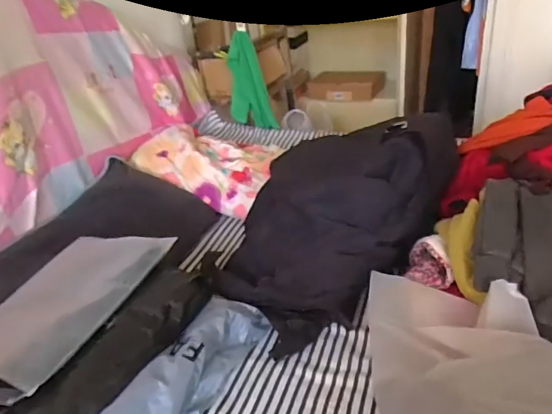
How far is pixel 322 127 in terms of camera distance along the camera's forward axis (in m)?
2.061

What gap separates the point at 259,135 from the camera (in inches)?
69.63

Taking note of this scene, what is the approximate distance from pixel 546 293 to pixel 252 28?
202.3cm

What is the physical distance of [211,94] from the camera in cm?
188.0

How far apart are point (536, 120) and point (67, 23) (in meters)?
1.197

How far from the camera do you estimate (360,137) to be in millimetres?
925

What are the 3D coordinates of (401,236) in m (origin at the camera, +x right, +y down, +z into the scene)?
(0.238, 0.055, 0.859)

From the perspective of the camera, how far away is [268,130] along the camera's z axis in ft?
5.864

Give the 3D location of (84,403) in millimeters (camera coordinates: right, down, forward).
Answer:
(-288, 297, 705)

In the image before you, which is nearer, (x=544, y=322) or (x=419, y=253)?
(x=544, y=322)

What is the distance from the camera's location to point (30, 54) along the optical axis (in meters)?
1.150

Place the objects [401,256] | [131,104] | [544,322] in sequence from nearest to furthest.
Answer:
[544,322], [401,256], [131,104]

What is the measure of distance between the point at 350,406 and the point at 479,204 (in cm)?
43.0

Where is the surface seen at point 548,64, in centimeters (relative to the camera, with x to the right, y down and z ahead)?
(108.9, -56.7, 177.4)

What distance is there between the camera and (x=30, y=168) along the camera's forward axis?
3.752ft

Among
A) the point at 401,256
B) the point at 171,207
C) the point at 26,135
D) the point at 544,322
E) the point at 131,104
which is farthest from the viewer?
the point at 131,104

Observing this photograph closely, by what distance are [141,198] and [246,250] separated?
50.7 centimetres

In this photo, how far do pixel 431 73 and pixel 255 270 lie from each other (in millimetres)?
1570

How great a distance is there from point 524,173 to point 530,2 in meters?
1.189

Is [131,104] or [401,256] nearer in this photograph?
[401,256]

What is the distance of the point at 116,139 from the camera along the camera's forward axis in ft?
4.708

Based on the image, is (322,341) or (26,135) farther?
(26,135)

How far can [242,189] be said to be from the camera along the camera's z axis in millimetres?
1287
